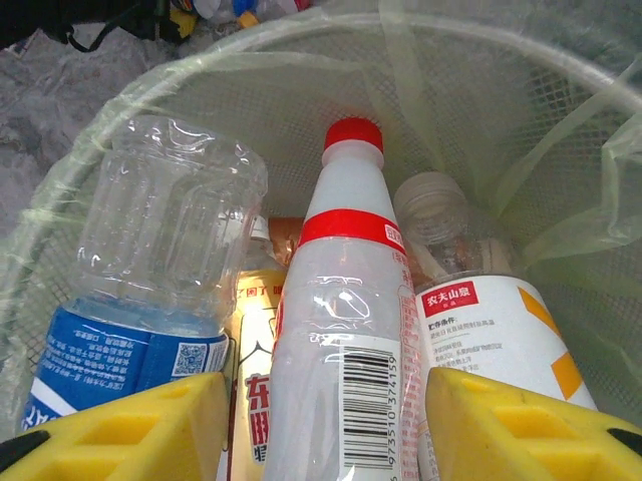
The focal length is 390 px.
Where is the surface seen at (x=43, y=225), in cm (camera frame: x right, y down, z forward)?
(-11.3, -0.6, 15.7)

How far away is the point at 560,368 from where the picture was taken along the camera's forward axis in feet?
0.450

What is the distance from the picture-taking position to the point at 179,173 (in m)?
0.142

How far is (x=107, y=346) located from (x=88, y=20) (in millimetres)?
412

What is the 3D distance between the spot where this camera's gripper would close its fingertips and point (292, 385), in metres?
0.040

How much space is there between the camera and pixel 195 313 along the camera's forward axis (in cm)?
14.1

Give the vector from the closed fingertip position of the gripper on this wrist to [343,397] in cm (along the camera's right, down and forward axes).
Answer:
(0.6, 1.4, 3.0)

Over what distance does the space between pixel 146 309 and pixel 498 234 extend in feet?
0.566

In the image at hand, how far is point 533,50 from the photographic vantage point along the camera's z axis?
0.127 meters

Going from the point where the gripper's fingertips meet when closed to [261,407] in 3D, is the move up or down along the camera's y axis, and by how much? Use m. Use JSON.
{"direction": "down", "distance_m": 0.034}

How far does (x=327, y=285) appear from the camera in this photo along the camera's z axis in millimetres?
144

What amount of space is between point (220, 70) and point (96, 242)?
0.271 feet

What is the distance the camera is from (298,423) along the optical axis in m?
0.123

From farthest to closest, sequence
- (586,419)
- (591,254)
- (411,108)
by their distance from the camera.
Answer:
(411,108)
(591,254)
(586,419)

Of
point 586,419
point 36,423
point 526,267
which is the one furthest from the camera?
point 526,267

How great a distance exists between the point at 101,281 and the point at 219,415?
7.4 centimetres

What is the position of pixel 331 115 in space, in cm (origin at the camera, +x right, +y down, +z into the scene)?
(0.4, -6.1, 19.0)

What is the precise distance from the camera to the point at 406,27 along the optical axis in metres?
0.141

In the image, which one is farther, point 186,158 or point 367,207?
point 367,207

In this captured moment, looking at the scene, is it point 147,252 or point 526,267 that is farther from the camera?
point 526,267

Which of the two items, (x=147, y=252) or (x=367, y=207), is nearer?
(x=147, y=252)

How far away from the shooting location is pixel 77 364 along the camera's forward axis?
0.407ft

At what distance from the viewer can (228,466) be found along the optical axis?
15.5cm

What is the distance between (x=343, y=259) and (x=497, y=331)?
6.3 cm

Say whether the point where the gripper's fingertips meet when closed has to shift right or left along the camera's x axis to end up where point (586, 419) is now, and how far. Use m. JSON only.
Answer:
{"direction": "right", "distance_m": 0.043}

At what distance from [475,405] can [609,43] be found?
0.115 meters

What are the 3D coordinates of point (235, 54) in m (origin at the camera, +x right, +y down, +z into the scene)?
(-0.035, -0.075, 0.156)
